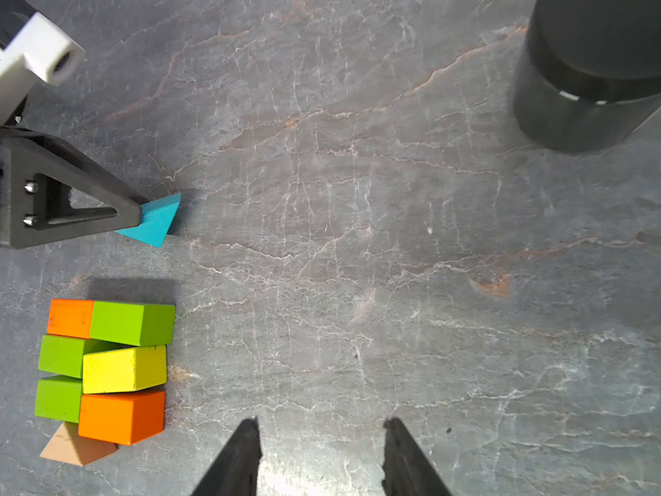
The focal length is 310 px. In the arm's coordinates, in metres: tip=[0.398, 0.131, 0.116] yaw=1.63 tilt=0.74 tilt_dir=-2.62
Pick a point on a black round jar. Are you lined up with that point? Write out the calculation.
Black round jar: at (615, 71)
Where the gripper would land, going straight down: (381, 383)
Error right in the picture ≈ 0.106 m
Error up in the picture ≈ 0.125 m
Picture right, in the arm's axes = (cos(yaw), sin(yaw)) = (cos(1.63), sin(1.63)) = (-0.059, 0.998)
Picture up, in the arm's axes = (-sin(yaw), cos(yaw)) = (-0.998, -0.059)
Move = error right * picture right + error up * picture up = 0.106 * (-0.059, 0.998) + 0.125 * (-0.998, -0.059) = (-0.131, 0.098) m
New position = tip + move = (0.398, 0.131) + (-0.131, 0.098) = (0.267, 0.229) m
Length of the move = sqrt((-0.131)^2 + 0.098^2) = 0.164 m
Lined up (within 0.02 m)? 0.164 >= 0.02, so no
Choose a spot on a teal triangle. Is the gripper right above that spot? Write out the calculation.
Teal triangle: at (155, 219)
Where the gripper would land, going straight down: (381, 383)
Error right in the picture ≈ -0.163 m
Error up in the picture ≈ 0.106 m
Picture right, in the arm's axes = (cos(yaw), sin(yaw)) = (cos(1.63), sin(1.63)) = (-0.059, 0.998)
Picture up, in the arm's axes = (-sin(yaw), cos(yaw)) = (-0.998, -0.059)
Move = error right * picture right + error up * picture up = -0.163 * (-0.059, 0.998) + 0.106 * (-0.998, -0.059) = (-0.096, -0.169) m
New position = tip + move = (0.398, 0.131) + (-0.096, -0.169) = (0.302, -0.038) m
Length of the move = sqrt((-0.096)^2 + (-0.169)^2) = 0.194 m
Lined up (within 0.02 m)? 0.194 >= 0.02, so no
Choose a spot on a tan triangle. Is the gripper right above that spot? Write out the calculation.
Tan triangle: at (75, 449)
Where the gripper would land, going straight down: (381, 383)
Error right in the picture ≈ -0.238 m
Error up in the picture ≈ -0.059 m
Picture right, in the arm's axes = (cos(yaw), sin(yaw)) = (cos(1.63), sin(1.63)) = (-0.059, 0.998)
Picture up, in the arm's axes = (-sin(yaw), cos(yaw)) = (-0.998, -0.059)
Move = error right * picture right + error up * picture up = -0.238 * (-0.059, 0.998) + (-0.059) * (-0.998, -0.059) = (0.073, -0.234) m
New position = tip + move = (0.398, 0.131) + (0.073, -0.234) = (0.471, -0.103) m
Length of the move = sqrt(0.073^2 + (-0.234)^2) = 0.245 m
Lined up (within 0.02 m)? 0.245 >= 0.02, so no
